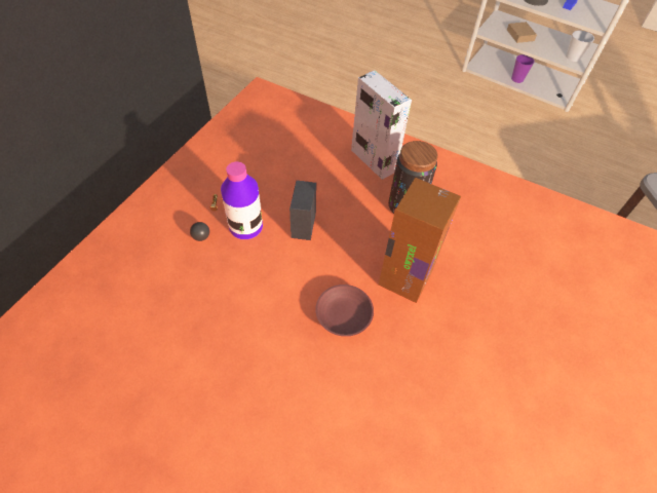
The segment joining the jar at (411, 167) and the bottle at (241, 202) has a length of 10.9 in.
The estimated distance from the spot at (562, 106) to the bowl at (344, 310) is 76.5 in.
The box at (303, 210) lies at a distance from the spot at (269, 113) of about 13.9 in.
